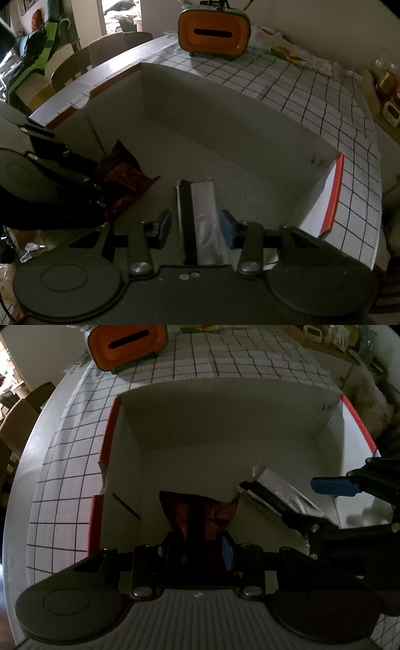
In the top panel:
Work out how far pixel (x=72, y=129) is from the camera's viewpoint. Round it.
18cm.
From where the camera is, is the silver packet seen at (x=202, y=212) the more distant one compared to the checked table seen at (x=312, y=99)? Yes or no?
No.
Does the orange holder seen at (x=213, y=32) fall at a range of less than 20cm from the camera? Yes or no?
No.
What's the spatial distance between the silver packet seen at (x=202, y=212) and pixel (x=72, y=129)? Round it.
18cm.
